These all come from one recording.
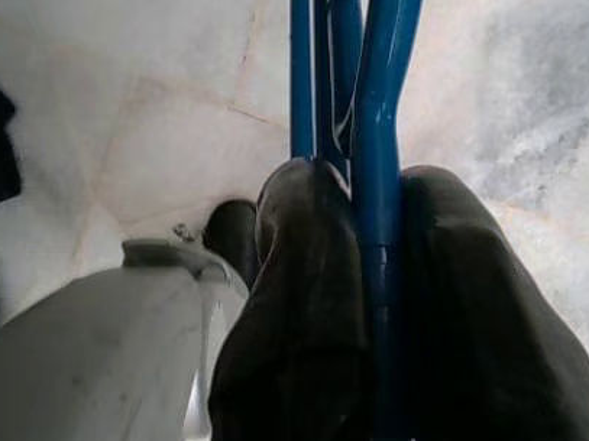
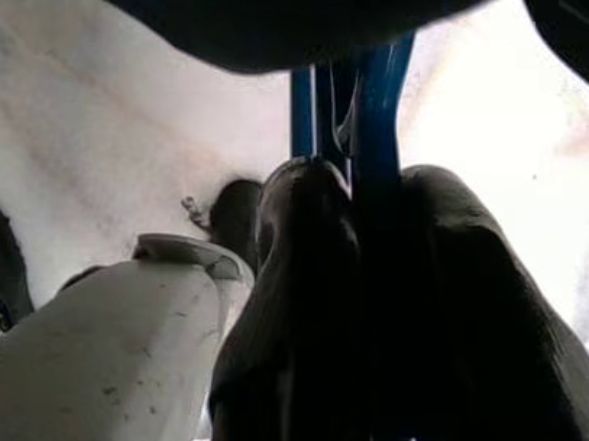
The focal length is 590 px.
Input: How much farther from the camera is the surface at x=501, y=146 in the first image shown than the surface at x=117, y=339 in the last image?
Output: 446 mm
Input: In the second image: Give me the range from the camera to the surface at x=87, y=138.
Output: 612 mm
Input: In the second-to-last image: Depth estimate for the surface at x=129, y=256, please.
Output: 310 mm
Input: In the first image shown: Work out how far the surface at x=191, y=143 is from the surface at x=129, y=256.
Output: 332 mm
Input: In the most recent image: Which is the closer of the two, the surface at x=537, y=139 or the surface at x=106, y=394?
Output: the surface at x=106, y=394
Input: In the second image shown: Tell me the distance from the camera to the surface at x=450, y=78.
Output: 590 mm
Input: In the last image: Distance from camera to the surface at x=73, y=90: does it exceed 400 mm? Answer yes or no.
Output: yes
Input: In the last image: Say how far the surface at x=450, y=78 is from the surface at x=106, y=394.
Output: 519 mm
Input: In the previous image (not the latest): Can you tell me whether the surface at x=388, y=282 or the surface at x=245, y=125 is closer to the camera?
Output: the surface at x=388, y=282
